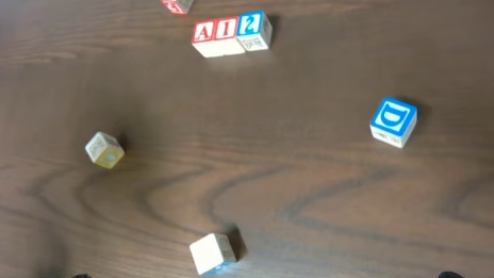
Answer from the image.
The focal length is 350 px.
Operator: How wide is the block at (214, 257), so I know how far to open the claw, in cm?
Robot: 3.6
Operator: Which is farther from the spot the photo was taken from, the block at (214, 257) or the pale cube at (179, 0)?
Robot: pale cube
